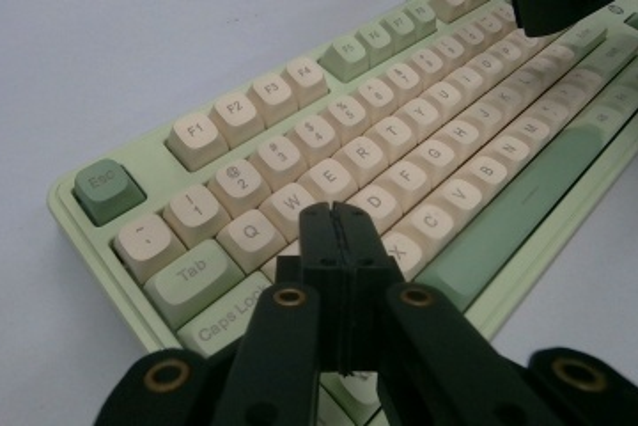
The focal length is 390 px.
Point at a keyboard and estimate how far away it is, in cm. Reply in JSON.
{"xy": [445, 121], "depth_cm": 17.4}
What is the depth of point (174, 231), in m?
0.133
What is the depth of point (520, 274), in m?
0.136
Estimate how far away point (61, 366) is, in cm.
13.3
